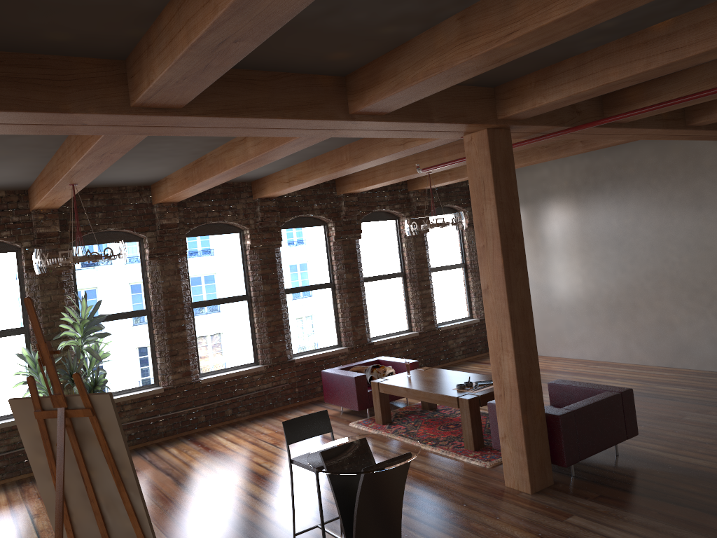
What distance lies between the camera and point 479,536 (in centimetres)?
454

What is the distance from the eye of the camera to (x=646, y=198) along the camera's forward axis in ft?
29.6

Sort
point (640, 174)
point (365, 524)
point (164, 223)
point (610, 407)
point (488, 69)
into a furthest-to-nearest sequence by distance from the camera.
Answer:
point (640, 174) → point (164, 223) → point (610, 407) → point (365, 524) → point (488, 69)

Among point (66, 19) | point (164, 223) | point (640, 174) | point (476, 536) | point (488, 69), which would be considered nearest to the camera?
point (66, 19)

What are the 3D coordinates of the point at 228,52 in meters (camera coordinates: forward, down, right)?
(2.78, -0.84, -0.58)

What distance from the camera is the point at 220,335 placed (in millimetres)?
8922

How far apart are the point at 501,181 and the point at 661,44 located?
5.51 ft

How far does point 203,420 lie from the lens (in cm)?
851

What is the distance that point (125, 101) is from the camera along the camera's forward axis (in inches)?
136

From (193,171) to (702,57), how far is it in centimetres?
504

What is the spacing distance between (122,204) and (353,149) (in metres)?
3.32

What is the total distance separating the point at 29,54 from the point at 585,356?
364 inches

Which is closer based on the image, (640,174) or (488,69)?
(488,69)

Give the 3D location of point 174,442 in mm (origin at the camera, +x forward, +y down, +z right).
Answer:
(8059, 2624, -2388)

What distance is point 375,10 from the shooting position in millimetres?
3173

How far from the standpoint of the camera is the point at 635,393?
25.7 feet

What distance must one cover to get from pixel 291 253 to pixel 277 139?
15.2 ft

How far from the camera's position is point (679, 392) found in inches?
300

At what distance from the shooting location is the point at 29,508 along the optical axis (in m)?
6.24

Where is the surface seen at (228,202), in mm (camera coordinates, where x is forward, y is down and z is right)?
(8931, -540, -1870)

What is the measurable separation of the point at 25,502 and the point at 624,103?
7.16 m

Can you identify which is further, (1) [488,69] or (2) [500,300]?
(2) [500,300]

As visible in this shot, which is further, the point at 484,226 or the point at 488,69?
the point at 484,226
